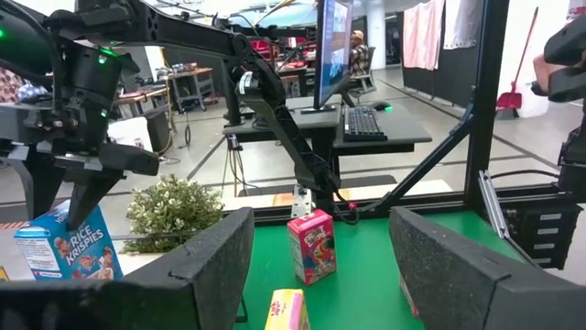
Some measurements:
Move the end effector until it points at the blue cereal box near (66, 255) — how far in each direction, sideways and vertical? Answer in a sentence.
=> In the wrist camera view, aligning the jaws with the blue cereal box takes a move of 26.1 centimetres left and 14.4 centimetres down.
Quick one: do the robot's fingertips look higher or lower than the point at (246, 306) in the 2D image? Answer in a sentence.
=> In the 2D image, the robot's fingertips appear higher than the point at (246, 306).
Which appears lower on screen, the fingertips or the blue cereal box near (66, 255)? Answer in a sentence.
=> In the image, the blue cereal box near (66, 255) appears lower than the fingertips.
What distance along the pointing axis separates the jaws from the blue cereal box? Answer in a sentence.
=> Depth-wise, along the approach, the blue cereal box lies in front of the fingers by 17.1 centimetres.
